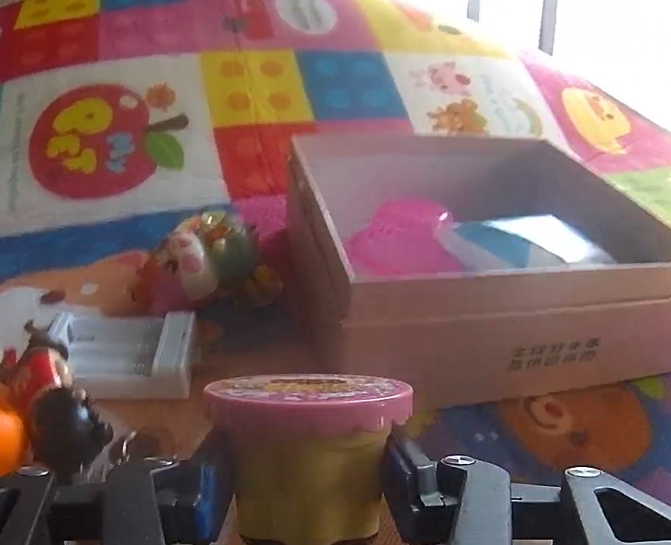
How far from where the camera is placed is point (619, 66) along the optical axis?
2.274 metres

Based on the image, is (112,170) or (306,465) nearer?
(306,465)

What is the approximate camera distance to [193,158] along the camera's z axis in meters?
0.471

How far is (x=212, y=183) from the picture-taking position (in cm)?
46.1

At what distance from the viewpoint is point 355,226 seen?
389mm

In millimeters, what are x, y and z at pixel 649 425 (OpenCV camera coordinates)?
(152, 72, 239)

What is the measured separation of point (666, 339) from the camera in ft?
0.843

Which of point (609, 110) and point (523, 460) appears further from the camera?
point (609, 110)

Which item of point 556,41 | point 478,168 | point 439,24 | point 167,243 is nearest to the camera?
point 167,243

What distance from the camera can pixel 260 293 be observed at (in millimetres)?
311

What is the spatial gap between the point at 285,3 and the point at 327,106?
0.539 ft

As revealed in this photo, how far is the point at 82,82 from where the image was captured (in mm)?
480

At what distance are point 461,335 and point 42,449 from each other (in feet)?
0.565

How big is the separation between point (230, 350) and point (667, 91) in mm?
2404

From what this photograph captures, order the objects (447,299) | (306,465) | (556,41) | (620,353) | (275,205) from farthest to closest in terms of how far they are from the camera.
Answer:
(556,41) → (275,205) → (620,353) → (447,299) → (306,465)

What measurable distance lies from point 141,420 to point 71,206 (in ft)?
0.822

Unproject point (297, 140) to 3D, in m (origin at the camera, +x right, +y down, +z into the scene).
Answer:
(-0.025, -0.088, 0.373)

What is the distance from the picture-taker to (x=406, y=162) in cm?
39.3

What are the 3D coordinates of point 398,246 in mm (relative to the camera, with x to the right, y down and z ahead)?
(37, -15, 331)

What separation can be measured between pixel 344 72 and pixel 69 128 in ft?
0.909

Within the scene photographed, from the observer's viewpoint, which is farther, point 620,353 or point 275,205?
point 275,205

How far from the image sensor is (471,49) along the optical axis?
645mm

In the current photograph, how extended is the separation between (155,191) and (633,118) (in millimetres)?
624
